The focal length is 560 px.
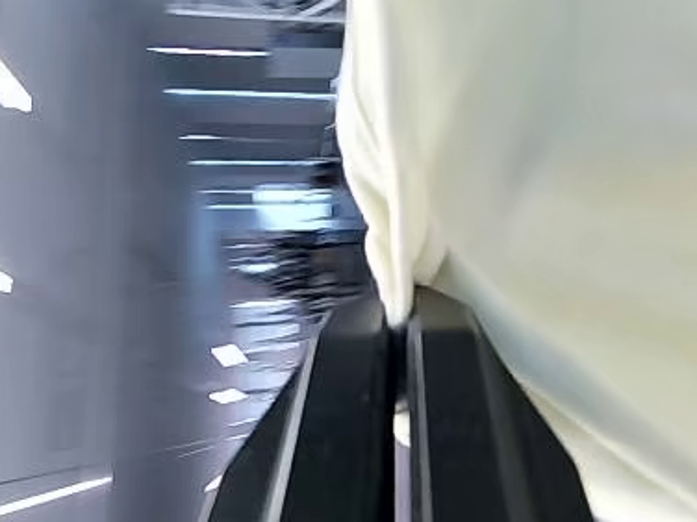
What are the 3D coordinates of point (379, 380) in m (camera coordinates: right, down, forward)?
(0.004, 0.014, 0.067)

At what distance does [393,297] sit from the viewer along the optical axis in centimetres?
8.0

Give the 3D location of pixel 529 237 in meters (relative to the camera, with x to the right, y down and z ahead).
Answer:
(0.032, -0.004, 0.095)

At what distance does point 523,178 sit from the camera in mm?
96

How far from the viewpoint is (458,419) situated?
0.061 metres

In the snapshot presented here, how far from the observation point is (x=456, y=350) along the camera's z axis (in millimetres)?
69

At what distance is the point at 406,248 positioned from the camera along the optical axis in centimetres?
8.4

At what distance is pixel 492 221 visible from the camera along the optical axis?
9.3 centimetres

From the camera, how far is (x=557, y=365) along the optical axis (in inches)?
3.52

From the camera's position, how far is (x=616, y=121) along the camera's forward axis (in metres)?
0.099

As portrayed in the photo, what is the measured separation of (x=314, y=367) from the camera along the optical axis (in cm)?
6.9
